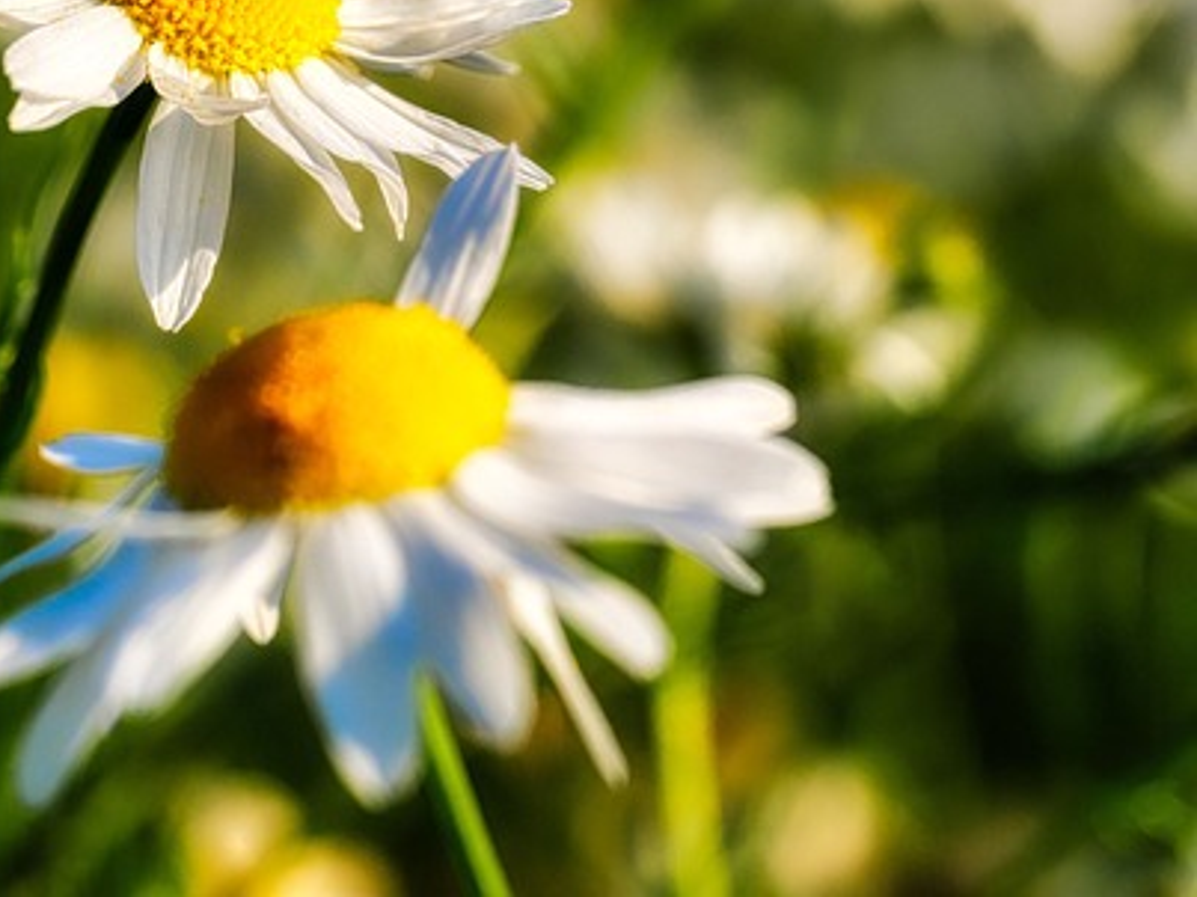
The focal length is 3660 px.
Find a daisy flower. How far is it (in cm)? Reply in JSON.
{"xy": [387, 521], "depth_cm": 14.9}
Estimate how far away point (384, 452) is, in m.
0.149
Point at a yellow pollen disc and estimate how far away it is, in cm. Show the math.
Pixel: (334, 411)
Edges: (167, 452), (500, 375)
Size in pixels = sqrt((500 - 167)^2 + (452 - 375)^2) = 342 px
Physical size: about 1.4 cm
Depth = focal length * physical size / size in pixels = 3660 * 1.4 / 342 = 15.0 cm
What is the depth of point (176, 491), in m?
0.153
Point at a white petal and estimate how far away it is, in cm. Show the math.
Pixel: (360, 648)
Edges: (343, 509), (378, 803)
Size in pixels = sqrt((378 - 343)^2 + (803 - 509)^2) = 296 px
Physical size: about 1.2 cm
Depth = focal length * physical size / size in pixels = 3660 * 1.2 / 296 = 14.8 cm
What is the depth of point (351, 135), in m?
0.164
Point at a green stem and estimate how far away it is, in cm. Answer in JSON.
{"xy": [1, 449], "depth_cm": 16.4}
